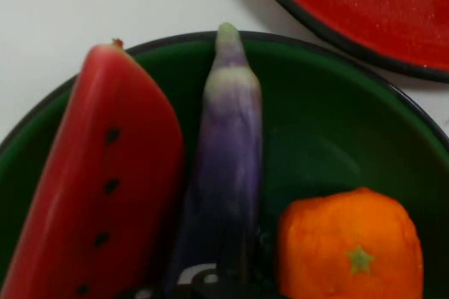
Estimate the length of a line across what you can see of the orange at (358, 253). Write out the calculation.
Real size ≈ 4.9 cm
Edges: (278, 263), (421, 246)
Size in pixels = √((421 - 278)² + (263 - 246)²) = 144 px
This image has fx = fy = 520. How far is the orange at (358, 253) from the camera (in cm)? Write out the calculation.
Depth = focal length × real size / size in pixels = 520 × 4.9 / 144 = 17.7 cm
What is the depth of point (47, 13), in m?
0.244
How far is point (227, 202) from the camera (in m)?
0.189
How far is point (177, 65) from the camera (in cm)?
20.5
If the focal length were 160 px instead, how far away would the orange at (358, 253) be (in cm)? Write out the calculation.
Depth = focal length × real size / size in pixels = 160 × 4.9 / 144 = 5.4 cm
